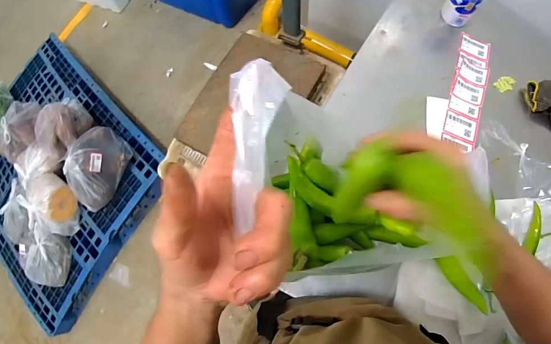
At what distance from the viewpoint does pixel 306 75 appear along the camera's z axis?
40.59 inches

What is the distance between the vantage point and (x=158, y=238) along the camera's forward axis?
183 mm

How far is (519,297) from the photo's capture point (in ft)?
0.855

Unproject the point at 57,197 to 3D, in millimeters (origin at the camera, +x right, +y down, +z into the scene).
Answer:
(-888, 89, 1192)

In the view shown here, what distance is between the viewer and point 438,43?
2.111 ft

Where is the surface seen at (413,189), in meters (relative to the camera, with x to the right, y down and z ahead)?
(0.105, 0.014, 0.249)

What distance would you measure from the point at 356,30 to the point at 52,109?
1251mm

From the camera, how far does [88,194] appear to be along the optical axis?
120.5 cm

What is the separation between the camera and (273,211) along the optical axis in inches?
7.25

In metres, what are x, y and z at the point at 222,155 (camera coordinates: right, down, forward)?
(-0.032, -0.010, 0.205)

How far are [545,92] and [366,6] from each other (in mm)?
741

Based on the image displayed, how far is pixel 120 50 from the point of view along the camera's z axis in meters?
1.638

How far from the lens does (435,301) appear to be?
1.636ft

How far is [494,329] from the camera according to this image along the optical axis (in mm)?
483
